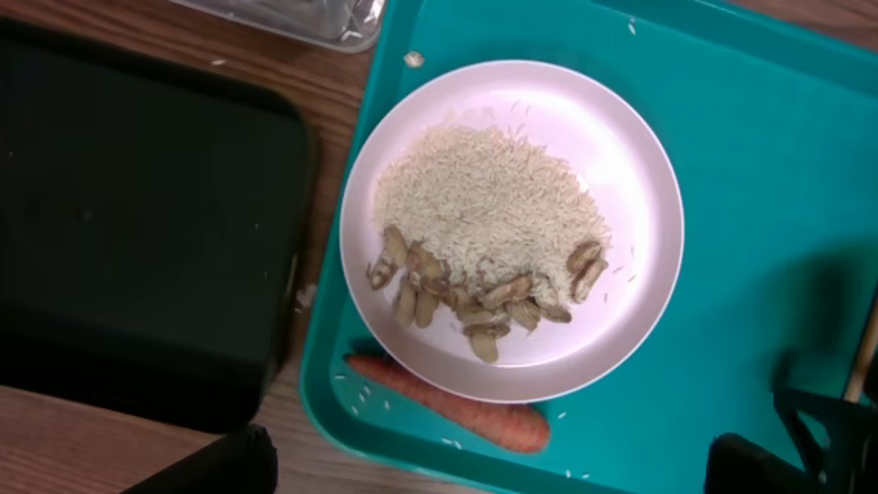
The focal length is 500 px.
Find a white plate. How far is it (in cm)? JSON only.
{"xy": [574, 117], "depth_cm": 27.3}
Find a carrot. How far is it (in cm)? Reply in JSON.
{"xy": [510, 424], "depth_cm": 29.2}
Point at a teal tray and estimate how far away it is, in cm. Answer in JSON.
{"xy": [792, 117], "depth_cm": 27.8}
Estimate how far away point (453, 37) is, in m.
0.269
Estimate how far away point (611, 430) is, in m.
0.315
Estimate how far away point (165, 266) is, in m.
0.291
